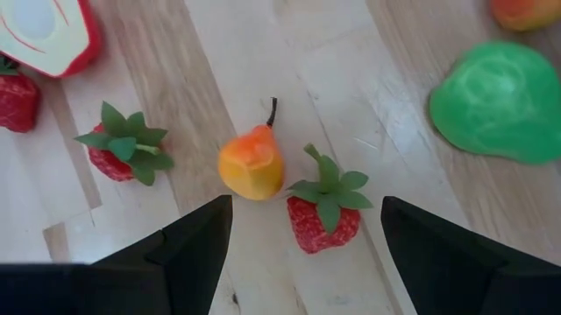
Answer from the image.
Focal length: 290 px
<question>After turning this image a quarter turn clockwise, is the green pear above or below the small strawberry at column 326, row 202?</question>
<answer>below</answer>
<question>If pixel rows were numbered from the bottom of the photo upward, which of the small strawberry at column 326, row 202 or the green pear would sit on a lower-numbered row?</question>
<answer>the small strawberry</answer>
<question>Using top-left origin pixel coordinates, which of the small strawberry at column 326, row 202 or the green pear has the maximum vertical coordinate?</question>
<answer>the small strawberry</answer>
<question>If the small strawberry at column 326, row 202 and the green pear traded places in a tray, with the small strawberry at column 326, row 202 moving to where the green pear is, which way in the image would the small strawberry at column 326, row 202 move, right or left?</question>
<answer>right</answer>
